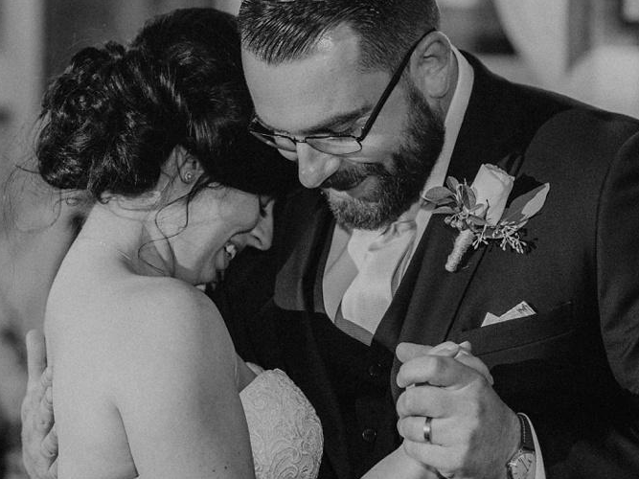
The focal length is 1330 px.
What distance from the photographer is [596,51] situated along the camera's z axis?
17.3ft

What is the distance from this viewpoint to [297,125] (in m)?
1.79

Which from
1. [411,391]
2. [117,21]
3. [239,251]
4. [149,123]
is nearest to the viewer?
[411,391]

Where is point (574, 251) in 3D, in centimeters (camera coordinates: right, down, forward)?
(34, 2, 179)

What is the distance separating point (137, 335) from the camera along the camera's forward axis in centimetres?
170

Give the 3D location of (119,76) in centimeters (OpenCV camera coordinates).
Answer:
(-28, -23, 187)

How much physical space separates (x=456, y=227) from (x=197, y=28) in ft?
1.54

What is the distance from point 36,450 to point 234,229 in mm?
436

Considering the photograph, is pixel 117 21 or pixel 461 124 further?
pixel 117 21

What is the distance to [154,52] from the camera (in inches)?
74.8

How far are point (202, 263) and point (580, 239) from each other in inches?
21.1

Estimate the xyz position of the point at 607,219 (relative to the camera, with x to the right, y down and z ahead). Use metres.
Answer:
(0.38, -0.03, 1.77)

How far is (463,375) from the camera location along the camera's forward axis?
156 centimetres

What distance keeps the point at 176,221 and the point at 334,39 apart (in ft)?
1.15

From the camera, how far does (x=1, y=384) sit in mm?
4666

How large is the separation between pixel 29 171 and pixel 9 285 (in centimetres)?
306

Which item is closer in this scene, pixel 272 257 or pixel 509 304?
pixel 509 304

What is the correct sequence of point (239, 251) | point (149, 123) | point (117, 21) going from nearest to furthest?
point (149, 123) < point (239, 251) < point (117, 21)

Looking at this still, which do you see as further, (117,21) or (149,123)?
(117,21)

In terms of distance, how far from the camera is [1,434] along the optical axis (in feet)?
15.2

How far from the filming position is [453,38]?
21.7ft

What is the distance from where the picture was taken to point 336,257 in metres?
2.08

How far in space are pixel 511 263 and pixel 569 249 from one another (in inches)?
3.2
